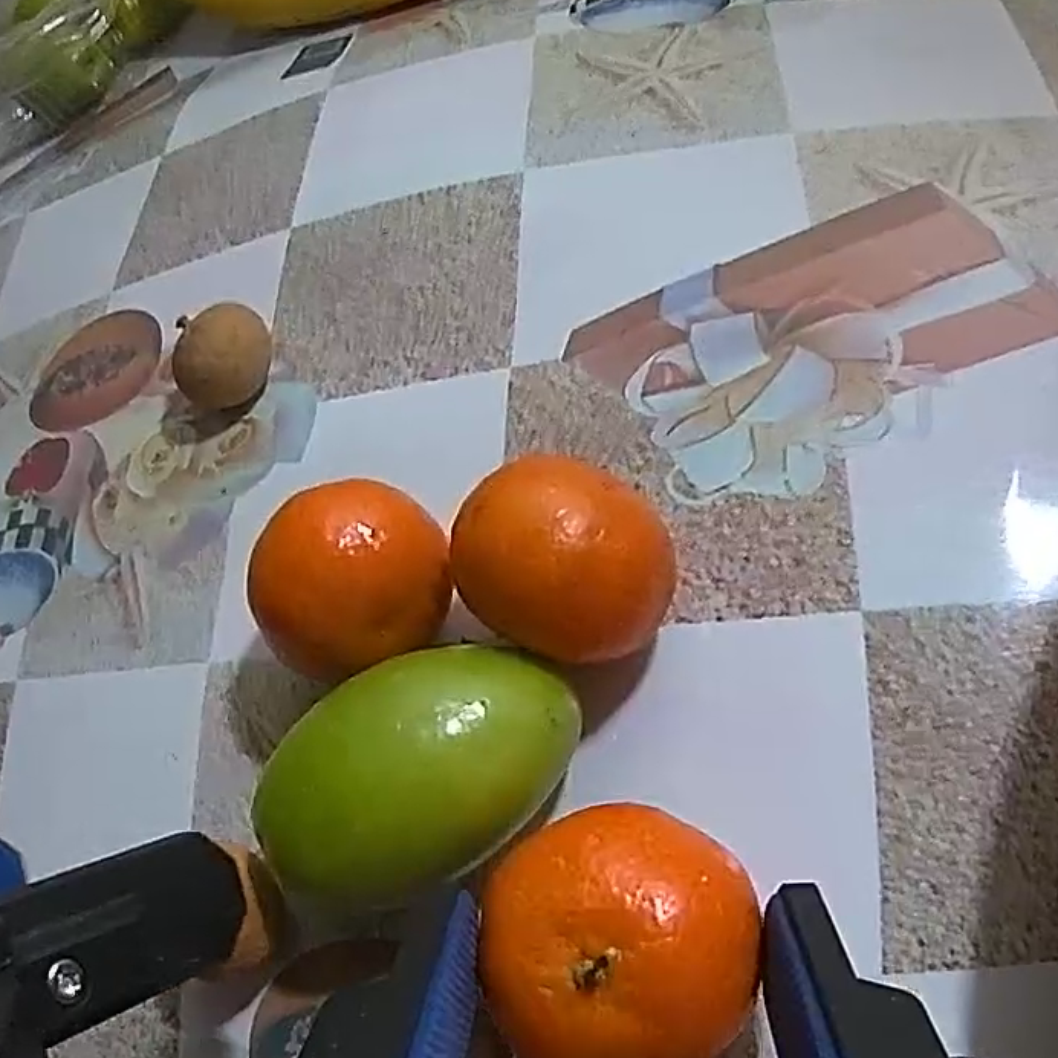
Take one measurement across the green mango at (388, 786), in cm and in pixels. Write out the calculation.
Actual size ≈ 5.5 cm
Endpoints: (266, 860), (562, 682)
Apparent size = sqrt((562 - 266)^2 + (860 - 682)^2) = 345 px
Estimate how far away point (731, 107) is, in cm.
20.2
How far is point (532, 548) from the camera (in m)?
0.142
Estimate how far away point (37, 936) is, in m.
0.087
